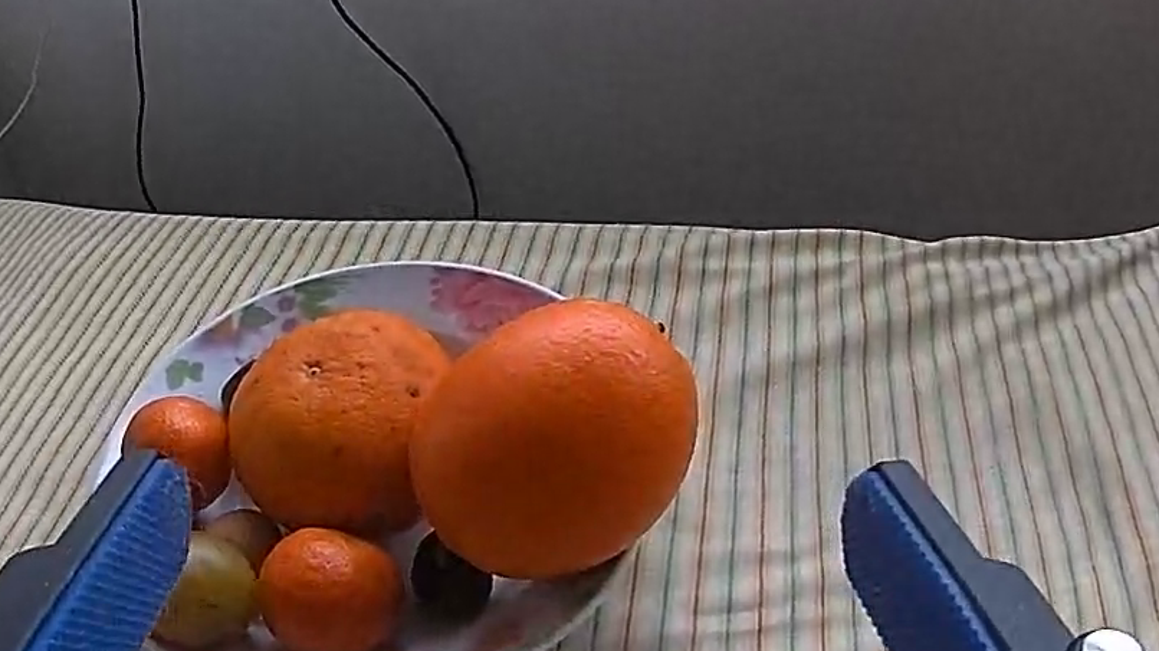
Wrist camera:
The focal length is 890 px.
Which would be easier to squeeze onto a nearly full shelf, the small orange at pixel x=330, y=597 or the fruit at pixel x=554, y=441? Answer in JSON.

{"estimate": "the small orange"}

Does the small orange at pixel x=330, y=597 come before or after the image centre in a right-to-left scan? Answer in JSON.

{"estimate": "after"}

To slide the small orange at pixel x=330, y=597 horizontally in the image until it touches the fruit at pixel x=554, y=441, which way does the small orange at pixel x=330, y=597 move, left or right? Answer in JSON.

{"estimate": "right"}

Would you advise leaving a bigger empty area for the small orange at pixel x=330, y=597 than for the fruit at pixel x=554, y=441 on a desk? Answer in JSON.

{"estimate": "no"}

